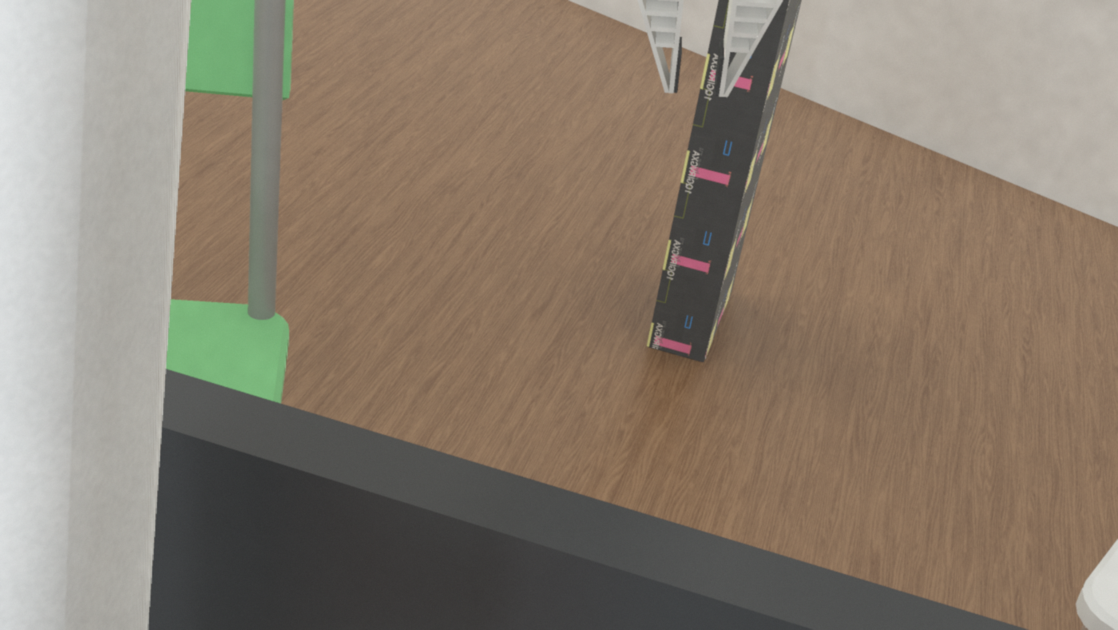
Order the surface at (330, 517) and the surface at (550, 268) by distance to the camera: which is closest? the surface at (330, 517)
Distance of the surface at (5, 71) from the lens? 0.11 m
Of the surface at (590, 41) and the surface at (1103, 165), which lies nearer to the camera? the surface at (1103, 165)
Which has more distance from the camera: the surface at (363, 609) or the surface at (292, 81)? the surface at (292, 81)
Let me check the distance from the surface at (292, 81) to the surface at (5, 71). 3.02 m
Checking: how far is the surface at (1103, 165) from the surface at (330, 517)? 2.96 m
